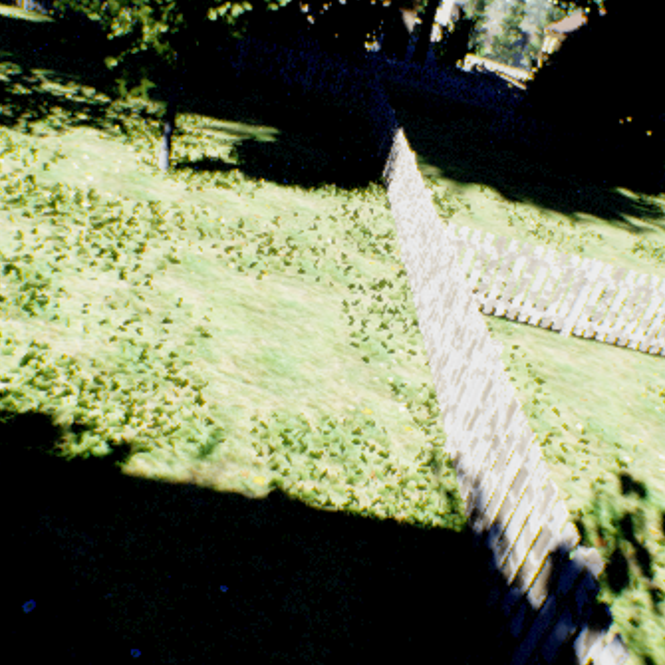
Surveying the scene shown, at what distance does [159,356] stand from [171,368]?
0.23 meters

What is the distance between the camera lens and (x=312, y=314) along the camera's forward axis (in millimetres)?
8348

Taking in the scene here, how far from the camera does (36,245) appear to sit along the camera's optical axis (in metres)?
8.09

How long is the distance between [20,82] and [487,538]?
49.2 ft

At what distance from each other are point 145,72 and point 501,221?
8571 mm

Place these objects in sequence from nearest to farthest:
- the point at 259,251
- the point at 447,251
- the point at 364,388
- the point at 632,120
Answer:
1. the point at 364,388
2. the point at 447,251
3. the point at 259,251
4. the point at 632,120

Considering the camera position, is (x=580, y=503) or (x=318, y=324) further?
(x=318, y=324)

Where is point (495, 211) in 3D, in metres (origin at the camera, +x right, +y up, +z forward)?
(4.05, 3.00, 15.33)

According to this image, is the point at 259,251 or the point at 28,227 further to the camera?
the point at 259,251

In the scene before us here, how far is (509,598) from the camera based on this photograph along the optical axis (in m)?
4.52

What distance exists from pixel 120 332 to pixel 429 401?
347cm

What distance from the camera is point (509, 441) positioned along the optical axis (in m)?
5.05

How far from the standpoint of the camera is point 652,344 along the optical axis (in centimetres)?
993

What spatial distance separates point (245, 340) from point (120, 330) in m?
1.35

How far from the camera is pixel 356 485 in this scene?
575 centimetres

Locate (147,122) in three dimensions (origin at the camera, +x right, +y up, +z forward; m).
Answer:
(-4.34, 5.01, 15.12)

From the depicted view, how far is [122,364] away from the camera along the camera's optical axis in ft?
20.9

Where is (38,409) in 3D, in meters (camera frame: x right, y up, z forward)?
(-2.47, -0.64, 5.58)

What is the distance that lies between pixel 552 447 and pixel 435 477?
69.1 inches

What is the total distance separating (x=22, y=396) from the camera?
5676 millimetres

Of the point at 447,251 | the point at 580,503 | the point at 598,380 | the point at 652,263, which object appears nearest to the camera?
the point at 580,503

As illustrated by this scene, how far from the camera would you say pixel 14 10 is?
21.9 metres

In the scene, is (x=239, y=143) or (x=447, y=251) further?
(x=239, y=143)
